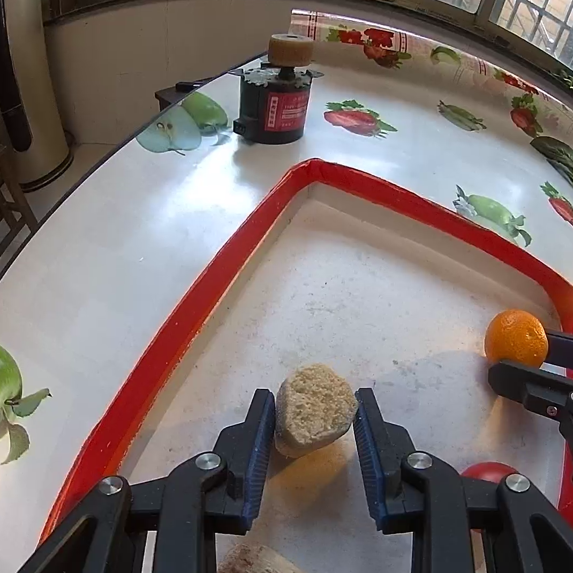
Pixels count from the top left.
Does the red-rimmed white tray at (201, 310) appear to the left or to the right of the red tomato at (490, 468) in the frame?
Left.
Which direction must the orange at (517, 338) be moved, horizontally, to be centred in the photograph?
Left.
Is the tan rough chunk narrow enough relative to a 40 mm gripper opening?
Yep.
From the camera's view, does the red tomato at (490, 468) sit to the right or to the left of the tan rough chunk?
Right.
To reach the red tomato at (490, 468) in this image, which way should the red-rimmed white tray at (201, 310) go vertically?
Down.
